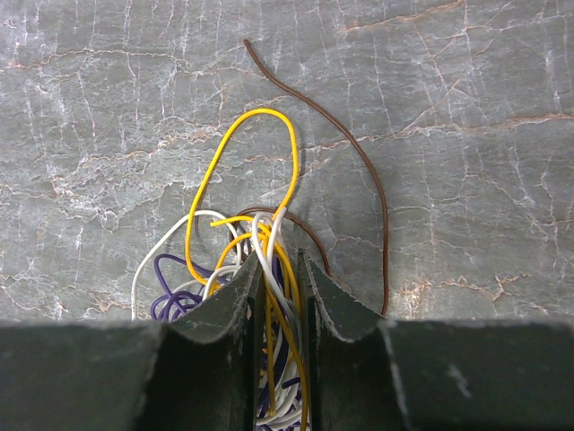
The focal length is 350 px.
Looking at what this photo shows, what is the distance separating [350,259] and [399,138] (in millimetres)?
56

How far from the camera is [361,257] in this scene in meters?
0.15

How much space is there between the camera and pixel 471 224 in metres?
0.14

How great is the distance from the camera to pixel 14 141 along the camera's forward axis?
19.1cm

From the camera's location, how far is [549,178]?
0.14 metres

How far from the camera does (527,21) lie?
136mm

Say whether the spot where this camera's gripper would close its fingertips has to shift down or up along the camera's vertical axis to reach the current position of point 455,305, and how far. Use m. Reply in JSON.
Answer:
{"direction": "down", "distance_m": 0.019}

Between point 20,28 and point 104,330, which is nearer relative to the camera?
point 104,330

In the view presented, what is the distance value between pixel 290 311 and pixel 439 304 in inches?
2.51

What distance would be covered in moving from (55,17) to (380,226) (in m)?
0.20

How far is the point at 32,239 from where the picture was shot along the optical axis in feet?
0.62

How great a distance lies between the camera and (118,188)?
178mm

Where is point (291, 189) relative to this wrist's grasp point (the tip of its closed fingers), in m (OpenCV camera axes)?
(0.005, -0.030, 0.008)

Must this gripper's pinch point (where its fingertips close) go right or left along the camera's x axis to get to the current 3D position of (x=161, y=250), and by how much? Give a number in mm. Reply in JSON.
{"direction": "left", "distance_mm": 59}

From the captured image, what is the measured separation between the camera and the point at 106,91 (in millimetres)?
178

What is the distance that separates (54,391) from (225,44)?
6.45 inches

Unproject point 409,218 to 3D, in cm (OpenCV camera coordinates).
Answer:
(5.2, 0.1, 14.8)

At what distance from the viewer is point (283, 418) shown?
0.14 metres

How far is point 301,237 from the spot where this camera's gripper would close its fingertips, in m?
0.02

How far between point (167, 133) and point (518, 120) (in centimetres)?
15.4

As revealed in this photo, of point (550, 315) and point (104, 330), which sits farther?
point (550, 315)

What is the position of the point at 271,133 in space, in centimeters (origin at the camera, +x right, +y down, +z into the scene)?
(-0.6, -3.8, 16.0)

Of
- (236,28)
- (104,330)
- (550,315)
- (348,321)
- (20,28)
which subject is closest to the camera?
(104,330)

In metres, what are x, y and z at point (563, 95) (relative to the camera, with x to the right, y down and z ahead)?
(0.108, -0.046, 0.134)

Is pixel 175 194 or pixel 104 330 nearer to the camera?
pixel 104 330

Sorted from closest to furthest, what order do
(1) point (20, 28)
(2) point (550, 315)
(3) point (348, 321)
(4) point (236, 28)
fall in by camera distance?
1. (3) point (348, 321)
2. (2) point (550, 315)
3. (4) point (236, 28)
4. (1) point (20, 28)
